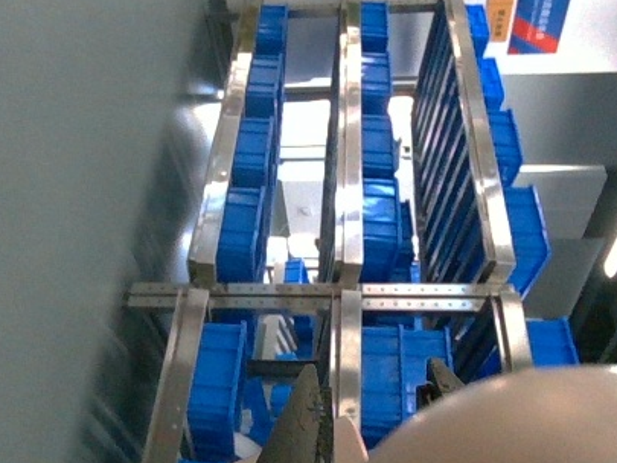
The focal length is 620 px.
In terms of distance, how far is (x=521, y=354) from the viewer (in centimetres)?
192.4

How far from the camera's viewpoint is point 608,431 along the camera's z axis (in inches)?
2.61

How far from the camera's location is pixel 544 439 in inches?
2.65

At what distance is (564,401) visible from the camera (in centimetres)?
7.1

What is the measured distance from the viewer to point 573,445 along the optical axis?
6.6cm
